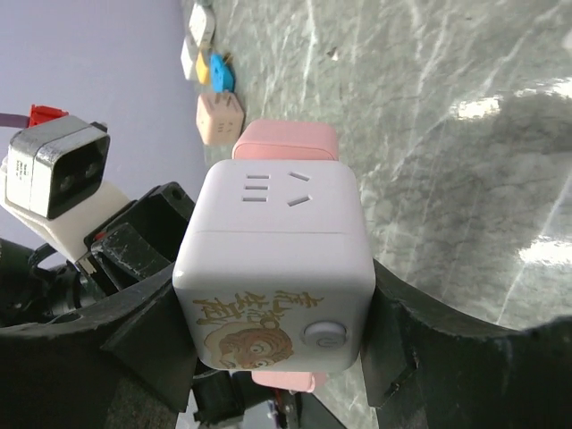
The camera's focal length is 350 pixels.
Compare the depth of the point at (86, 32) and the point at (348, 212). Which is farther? The point at (86, 32)
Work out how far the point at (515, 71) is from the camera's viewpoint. Approximately 7.3 inches
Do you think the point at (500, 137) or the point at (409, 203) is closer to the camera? The point at (500, 137)
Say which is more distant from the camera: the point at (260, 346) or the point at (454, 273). The point at (454, 273)
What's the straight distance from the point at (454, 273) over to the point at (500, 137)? Approximately 3.8 inches
